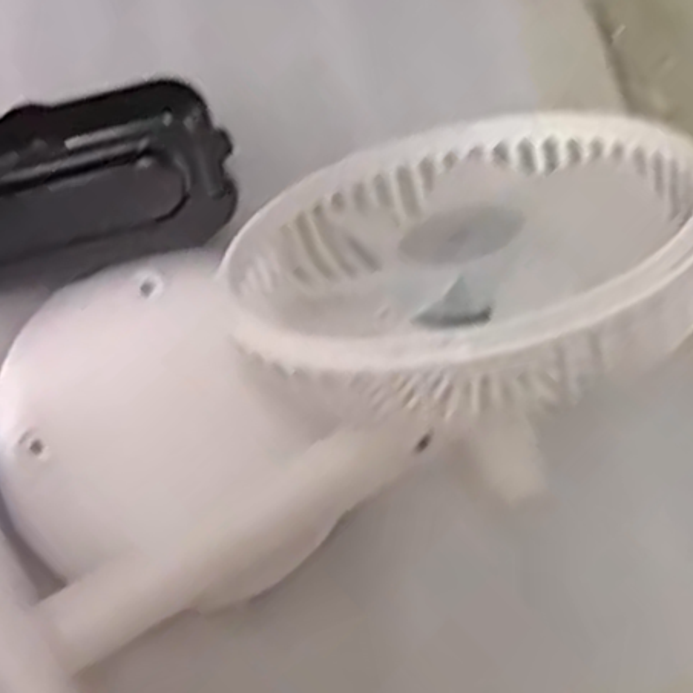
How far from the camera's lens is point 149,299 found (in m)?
0.334

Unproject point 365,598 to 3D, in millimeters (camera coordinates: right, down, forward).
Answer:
(6, 77, 342)

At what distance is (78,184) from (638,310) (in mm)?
186

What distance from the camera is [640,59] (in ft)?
1.264

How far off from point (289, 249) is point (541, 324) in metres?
0.115

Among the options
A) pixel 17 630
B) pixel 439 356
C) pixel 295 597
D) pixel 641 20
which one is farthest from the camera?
pixel 641 20

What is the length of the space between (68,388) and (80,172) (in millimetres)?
73

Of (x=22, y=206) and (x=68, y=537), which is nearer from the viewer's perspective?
(x=68, y=537)

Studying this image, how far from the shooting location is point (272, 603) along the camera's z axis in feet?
1.098

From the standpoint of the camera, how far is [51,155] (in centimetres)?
34.8

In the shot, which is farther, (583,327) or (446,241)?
(446,241)

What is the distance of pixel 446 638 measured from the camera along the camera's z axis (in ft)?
1.110

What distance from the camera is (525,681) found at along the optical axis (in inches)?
13.21

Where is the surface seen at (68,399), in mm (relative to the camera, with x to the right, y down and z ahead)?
(-82, 16, 323)

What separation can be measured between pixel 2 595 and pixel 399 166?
17.5cm

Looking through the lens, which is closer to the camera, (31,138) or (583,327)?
(583,327)

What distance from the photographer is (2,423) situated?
328mm

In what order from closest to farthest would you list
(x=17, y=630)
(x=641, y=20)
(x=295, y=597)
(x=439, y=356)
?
(x=439, y=356) < (x=17, y=630) < (x=295, y=597) < (x=641, y=20)

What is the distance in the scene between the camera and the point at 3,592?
28.3 cm

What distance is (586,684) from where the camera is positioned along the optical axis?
0.337 metres

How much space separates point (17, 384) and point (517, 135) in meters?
0.170

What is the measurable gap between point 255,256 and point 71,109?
7.7 cm

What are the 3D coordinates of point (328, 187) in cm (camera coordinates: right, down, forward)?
(-0.6, -4.9, 34.6)
